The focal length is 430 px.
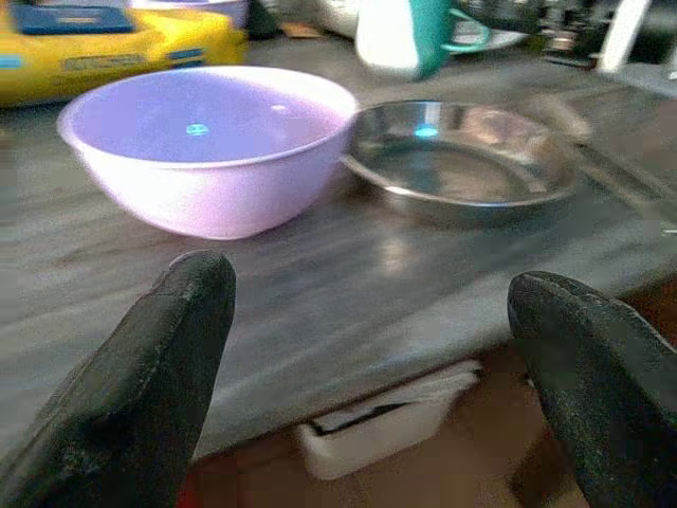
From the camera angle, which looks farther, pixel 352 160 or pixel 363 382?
pixel 352 160

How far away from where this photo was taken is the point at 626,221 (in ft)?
0.834

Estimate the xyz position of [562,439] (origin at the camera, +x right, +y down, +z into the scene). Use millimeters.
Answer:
(41, 35, 78)

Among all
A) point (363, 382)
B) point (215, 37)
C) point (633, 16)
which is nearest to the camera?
point (363, 382)

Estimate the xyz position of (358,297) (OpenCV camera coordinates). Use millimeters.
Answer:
(8, 21, 196)

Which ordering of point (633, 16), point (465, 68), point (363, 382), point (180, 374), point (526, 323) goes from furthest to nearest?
1. point (465, 68)
2. point (633, 16)
3. point (363, 382)
4. point (526, 323)
5. point (180, 374)

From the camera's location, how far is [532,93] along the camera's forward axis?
44.7 cm

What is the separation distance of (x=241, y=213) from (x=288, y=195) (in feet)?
0.073

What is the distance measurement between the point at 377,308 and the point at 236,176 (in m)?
0.083

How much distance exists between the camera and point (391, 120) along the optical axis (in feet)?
1.019

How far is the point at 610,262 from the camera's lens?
0.735ft

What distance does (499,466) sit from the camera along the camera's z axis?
844 millimetres

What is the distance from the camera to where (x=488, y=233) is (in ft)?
0.785

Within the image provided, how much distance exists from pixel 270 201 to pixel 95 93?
11.6 cm

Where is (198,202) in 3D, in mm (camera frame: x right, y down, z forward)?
(-60, -20, 179)

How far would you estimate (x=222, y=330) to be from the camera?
9.3cm

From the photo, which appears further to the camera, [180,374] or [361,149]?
[361,149]

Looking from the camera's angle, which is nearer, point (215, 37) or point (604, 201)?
point (604, 201)

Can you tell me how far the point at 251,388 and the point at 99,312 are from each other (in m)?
0.080

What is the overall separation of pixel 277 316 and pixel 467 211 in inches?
4.36

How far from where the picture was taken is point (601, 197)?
10.82 inches

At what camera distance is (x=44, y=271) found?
204 mm

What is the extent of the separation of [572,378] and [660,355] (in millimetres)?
16
